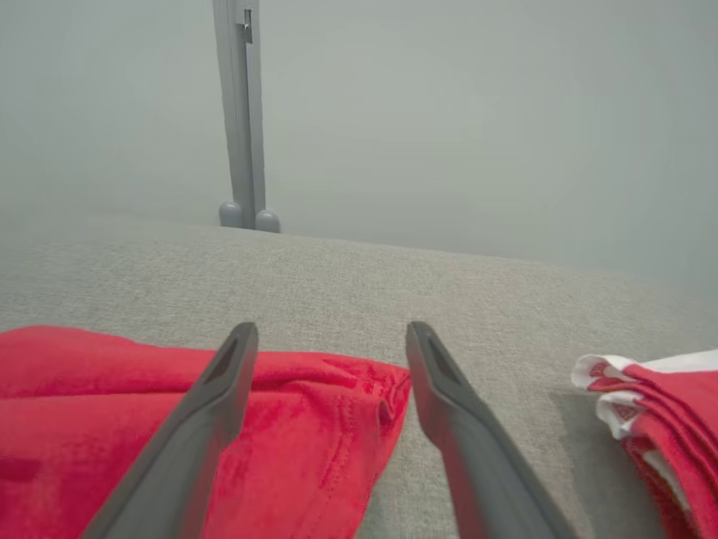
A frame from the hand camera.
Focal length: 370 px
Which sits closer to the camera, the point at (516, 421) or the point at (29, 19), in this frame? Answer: the point at (516, 421)
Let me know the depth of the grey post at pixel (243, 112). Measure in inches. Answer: around 21 inches
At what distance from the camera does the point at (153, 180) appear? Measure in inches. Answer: around 24 inches
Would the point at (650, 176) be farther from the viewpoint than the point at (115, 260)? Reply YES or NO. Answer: YES
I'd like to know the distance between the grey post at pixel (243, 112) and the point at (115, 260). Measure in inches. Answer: around 15 inches
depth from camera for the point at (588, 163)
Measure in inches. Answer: around 22 inches
